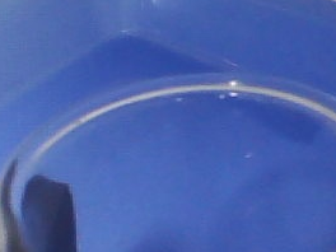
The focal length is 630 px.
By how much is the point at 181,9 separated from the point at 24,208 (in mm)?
170

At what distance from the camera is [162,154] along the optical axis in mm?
127

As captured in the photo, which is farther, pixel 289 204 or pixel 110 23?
pixel 110 23

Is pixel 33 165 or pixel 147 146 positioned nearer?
pixel 33 165

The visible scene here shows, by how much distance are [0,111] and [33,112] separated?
0.039ft

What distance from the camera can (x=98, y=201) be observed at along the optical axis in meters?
0.130

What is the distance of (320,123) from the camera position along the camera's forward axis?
0.375ft

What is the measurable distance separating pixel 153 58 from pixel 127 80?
0.048 feet

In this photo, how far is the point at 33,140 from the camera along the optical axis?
23.2 cm

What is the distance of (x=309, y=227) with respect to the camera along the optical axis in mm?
120

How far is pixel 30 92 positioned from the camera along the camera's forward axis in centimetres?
24.7

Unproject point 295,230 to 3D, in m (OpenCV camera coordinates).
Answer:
(0.025, 0.021, 0.125)

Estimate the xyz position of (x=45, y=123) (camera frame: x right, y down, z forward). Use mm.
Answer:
(-45, -1, 239)

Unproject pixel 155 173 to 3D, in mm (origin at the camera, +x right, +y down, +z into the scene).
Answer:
(-2, 10, 129)

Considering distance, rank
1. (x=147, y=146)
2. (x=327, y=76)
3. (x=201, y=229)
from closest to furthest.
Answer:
(x=147, y=146) → (x=201, y=229) → (x=327, y=76)

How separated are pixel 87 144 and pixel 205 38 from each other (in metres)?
0.136

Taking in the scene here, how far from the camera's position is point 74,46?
0.257 metres

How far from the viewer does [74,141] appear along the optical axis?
0.124 meters

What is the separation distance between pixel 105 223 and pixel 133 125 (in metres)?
0.026

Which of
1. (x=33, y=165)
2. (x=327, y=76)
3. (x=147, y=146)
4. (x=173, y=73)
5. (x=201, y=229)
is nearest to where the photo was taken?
(x=33, y=165)

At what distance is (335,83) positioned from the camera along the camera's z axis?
22.1 cm

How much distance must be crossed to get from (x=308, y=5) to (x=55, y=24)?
100mm

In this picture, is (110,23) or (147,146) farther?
(110,23)
